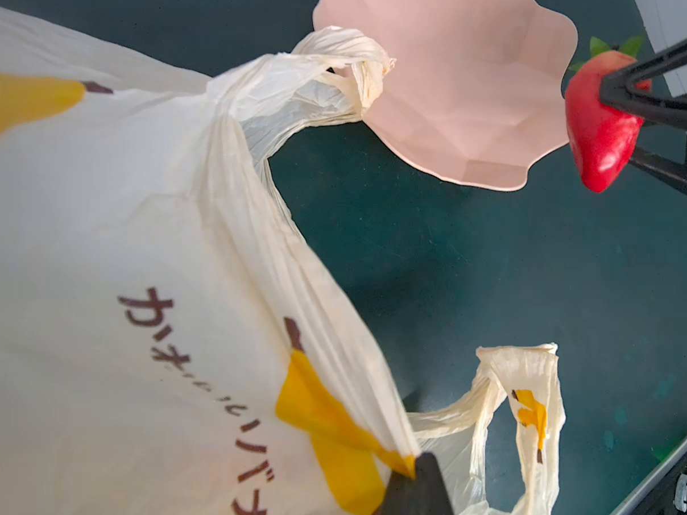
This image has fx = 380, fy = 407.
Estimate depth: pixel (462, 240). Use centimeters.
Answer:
33.7
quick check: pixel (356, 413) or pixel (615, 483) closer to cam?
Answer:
pixel (356, 413)
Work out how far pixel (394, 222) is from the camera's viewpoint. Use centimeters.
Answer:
32.4
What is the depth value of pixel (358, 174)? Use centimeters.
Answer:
32.3
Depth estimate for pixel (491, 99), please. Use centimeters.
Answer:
35.4
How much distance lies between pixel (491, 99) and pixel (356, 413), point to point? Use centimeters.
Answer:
35.1
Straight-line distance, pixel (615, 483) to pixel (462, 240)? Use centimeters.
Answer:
27.8
